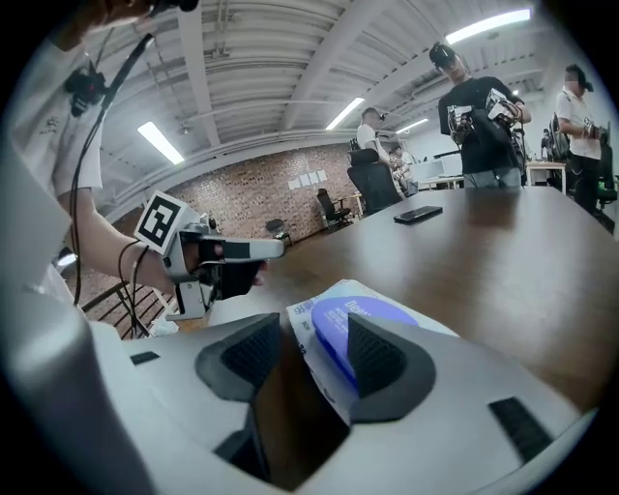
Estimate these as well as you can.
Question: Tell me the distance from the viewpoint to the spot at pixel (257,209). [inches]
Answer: 131.2 inches

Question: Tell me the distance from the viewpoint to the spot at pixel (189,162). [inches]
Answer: 89.5 inches

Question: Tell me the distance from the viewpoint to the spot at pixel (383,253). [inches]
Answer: 11.2 inches

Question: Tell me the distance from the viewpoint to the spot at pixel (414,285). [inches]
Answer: 6.8 inches

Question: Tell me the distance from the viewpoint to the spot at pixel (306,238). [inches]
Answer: 155.2 inches

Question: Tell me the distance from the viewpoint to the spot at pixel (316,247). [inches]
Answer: 18.8 inches

